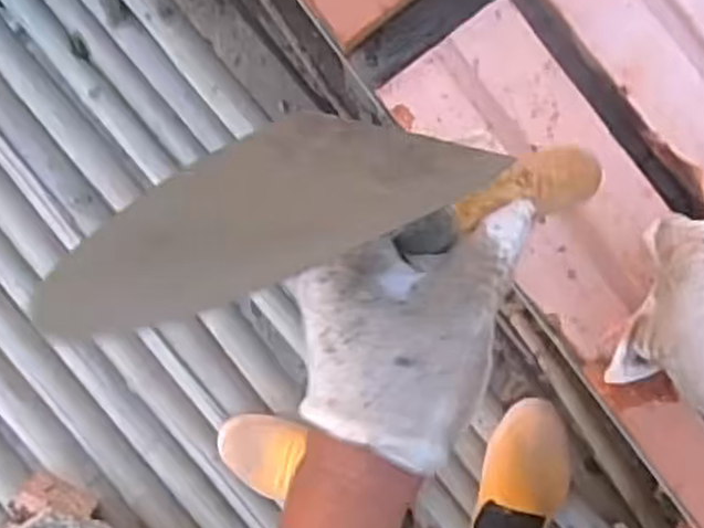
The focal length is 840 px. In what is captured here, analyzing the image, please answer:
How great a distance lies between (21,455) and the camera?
1102 mm

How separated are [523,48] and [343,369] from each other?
247 mm

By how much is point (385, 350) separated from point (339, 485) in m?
0.05

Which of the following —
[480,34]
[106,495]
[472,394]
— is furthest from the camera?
[106,495]

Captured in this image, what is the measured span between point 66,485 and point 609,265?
81.7 cm

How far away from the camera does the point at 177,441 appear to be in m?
1.08

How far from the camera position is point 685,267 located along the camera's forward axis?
445 mm

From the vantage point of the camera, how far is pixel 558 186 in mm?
406

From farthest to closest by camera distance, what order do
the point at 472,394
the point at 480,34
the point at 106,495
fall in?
the point at 106,495, the point at 480,34, the point at 472,394

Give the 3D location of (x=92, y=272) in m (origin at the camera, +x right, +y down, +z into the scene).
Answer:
(-0.071, 0.002, 0.225)

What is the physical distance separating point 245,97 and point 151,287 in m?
0.79

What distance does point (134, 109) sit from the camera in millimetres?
1004

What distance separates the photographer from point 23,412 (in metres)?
1.09

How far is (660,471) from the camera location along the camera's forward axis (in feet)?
1.75

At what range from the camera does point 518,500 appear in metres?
1.01

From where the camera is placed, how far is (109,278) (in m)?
0.22

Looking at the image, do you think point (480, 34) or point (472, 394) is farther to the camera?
point (480, 34)

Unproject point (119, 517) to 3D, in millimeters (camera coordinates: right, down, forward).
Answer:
(-301, 326, 1083)

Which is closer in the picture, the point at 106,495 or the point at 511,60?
the point at 511,60

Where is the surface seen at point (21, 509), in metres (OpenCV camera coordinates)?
(-0.413, 0.305, 1.034)

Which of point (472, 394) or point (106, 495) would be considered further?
point (106, 495)

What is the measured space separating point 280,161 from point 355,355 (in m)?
0.08

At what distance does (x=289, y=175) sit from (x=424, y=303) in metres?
0.08
